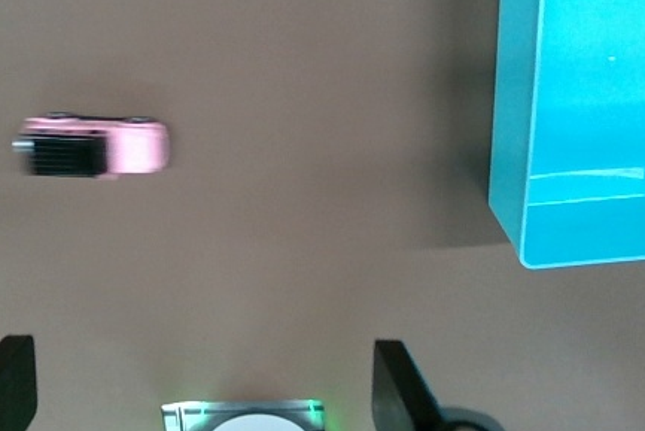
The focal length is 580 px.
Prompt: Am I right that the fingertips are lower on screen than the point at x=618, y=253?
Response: Yes.

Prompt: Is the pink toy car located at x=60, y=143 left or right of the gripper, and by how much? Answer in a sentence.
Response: The left-right offset of the pink toy car located at x=60, y=143 with respect to the end effector is 6.6 in left.

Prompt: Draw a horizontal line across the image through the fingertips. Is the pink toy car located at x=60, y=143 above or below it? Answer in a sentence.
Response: The pink toy car located at x=60, y=143 appears above the fingertips in the image.

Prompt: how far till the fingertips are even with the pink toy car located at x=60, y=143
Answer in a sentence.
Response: The forward distance from the fingertips along the approach axis to the pink toy car located at x=60, y=143 is 15.9 in.

